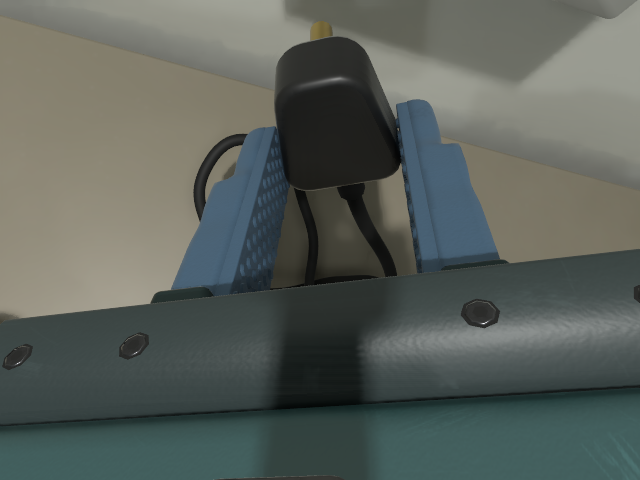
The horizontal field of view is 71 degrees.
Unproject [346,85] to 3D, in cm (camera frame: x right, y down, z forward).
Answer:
(0.7, -3.9, 11.5)

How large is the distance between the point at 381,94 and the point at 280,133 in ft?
0.104

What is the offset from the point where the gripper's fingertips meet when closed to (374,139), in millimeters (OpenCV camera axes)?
(9, 3, -19)

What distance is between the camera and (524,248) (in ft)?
1.090

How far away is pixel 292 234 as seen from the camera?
299mm

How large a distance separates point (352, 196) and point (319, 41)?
0.182 ft

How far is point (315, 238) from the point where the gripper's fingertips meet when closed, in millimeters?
123

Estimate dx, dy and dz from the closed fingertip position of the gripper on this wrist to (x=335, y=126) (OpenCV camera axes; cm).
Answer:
(-0.2, 0.1, -2.3)

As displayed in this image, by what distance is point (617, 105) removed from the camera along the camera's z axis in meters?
0.295

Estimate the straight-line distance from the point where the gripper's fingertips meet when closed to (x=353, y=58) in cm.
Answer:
3.4

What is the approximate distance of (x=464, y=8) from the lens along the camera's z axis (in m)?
0.240

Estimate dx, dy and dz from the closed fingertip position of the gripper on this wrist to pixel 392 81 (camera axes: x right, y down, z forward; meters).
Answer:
(0.044, -0.078, 0.166)

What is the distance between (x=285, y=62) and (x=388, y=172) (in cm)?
4.6

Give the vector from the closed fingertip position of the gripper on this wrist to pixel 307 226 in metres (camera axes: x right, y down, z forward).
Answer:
(-0.014, 0.025, 0.115)

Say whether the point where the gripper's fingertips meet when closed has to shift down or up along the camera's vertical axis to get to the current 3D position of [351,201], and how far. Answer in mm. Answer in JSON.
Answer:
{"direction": "down", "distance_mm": 18}

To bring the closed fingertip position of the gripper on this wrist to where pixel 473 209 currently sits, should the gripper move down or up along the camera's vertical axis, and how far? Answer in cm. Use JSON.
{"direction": "down", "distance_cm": 2.6}

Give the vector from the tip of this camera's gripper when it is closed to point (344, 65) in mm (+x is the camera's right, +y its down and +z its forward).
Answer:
(0, -12, -34)

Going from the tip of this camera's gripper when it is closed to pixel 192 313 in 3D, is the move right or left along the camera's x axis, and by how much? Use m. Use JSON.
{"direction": "left", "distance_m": 0.027}

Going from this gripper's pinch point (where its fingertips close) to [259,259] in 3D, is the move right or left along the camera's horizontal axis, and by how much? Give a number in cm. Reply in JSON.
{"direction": "left", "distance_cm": 2.2}

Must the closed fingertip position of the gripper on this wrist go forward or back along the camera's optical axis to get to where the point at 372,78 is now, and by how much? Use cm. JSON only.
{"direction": "back", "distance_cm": 2.6}
